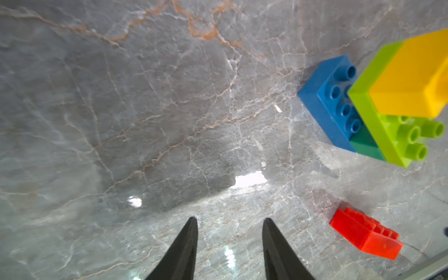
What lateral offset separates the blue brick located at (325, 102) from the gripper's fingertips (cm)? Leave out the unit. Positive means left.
-6.5
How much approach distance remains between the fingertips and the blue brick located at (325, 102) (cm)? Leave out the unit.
4.2
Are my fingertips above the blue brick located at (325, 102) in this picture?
no
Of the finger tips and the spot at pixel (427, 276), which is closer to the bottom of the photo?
the spot at pixel (427, 276)
